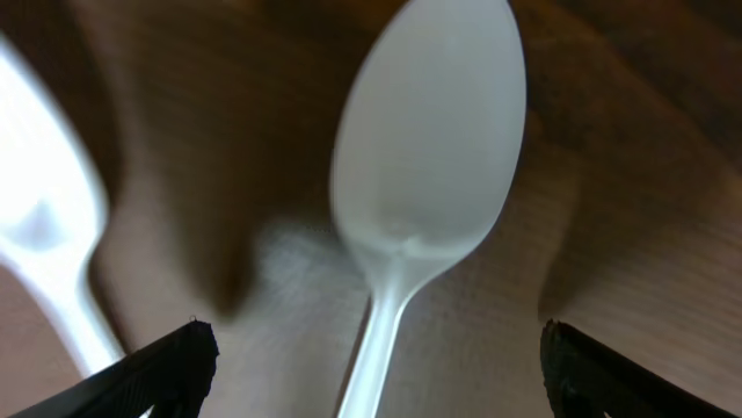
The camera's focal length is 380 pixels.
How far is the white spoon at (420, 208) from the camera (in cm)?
8.8
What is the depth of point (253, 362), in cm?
11.1
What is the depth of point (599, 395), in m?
0.07
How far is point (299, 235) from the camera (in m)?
0.09
